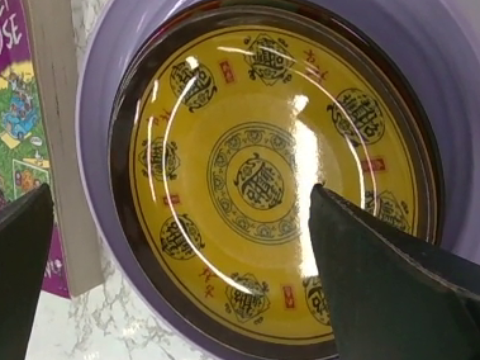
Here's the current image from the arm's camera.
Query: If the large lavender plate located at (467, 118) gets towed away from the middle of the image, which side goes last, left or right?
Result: left
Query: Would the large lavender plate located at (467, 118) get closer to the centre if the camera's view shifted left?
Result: no
